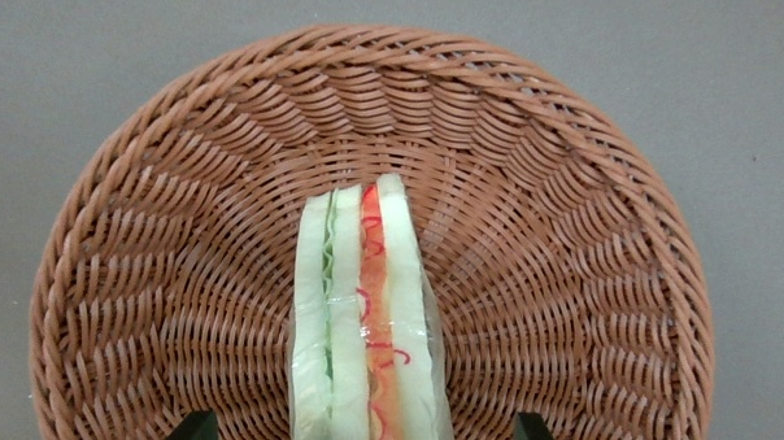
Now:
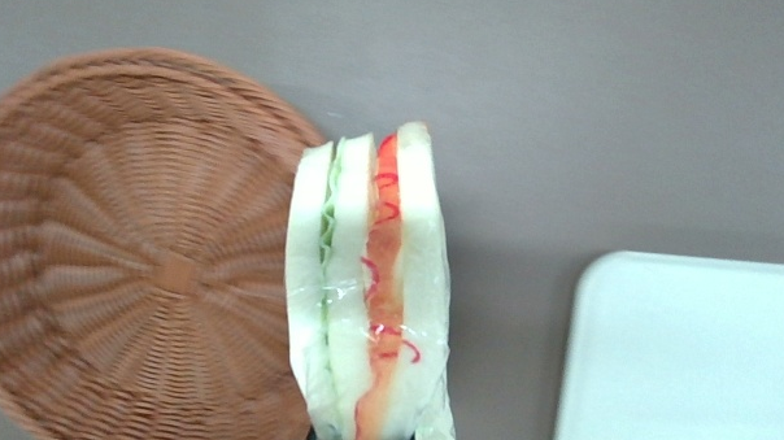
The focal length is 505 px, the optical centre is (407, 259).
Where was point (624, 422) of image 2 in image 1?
out of view
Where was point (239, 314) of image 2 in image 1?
hidden
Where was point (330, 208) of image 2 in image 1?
moved
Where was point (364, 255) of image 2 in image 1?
moved
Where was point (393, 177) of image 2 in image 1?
moved
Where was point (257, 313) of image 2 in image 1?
[466, 426]
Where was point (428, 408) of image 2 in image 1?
moved
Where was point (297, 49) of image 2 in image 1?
[604, 79]
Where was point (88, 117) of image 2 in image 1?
[309, 117]
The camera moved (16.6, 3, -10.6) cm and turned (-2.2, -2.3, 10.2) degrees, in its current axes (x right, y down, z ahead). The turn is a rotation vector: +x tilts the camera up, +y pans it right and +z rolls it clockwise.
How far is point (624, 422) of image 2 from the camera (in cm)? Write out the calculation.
Match in image 1: out of view, so can't triangulate
Depth by eye ≈ 39.2 cm
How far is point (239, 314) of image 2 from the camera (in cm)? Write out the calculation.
Match in image 1: hidden, so can't triangulate
Depth by eye ≈ 37.0 cm
